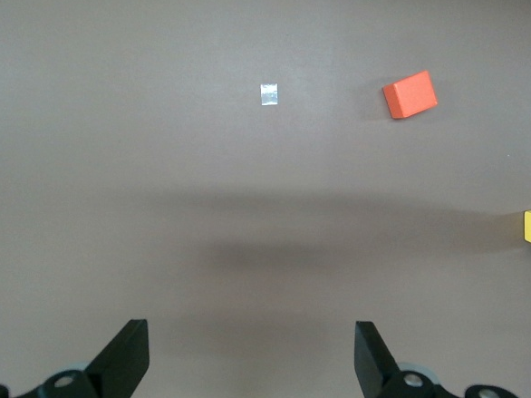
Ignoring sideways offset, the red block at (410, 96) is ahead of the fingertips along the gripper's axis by 32.7 cm.
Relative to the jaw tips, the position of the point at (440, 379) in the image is lower.
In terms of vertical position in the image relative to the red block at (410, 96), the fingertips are further down.
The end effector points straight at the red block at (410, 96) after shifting 19.4 cm to the right and 16.9 cm up.
